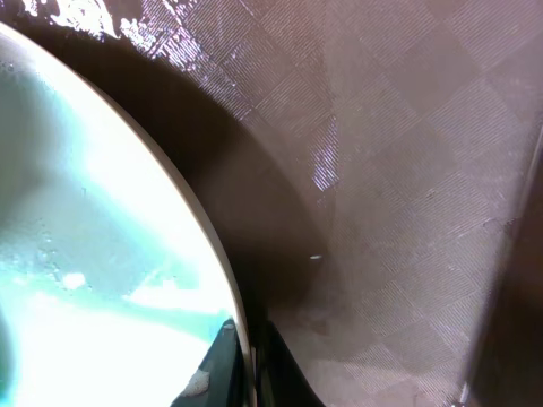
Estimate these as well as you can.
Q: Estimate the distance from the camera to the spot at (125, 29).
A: About 8.4 centimeters
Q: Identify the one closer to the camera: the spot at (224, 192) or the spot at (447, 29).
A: The spot at (447, 29)
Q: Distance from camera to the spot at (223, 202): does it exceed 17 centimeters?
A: No
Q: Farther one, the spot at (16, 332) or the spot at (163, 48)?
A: The spot at (16, 332)
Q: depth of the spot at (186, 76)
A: About 8.5 centimeters
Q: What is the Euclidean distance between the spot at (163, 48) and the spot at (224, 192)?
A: About 3.7 centimeters
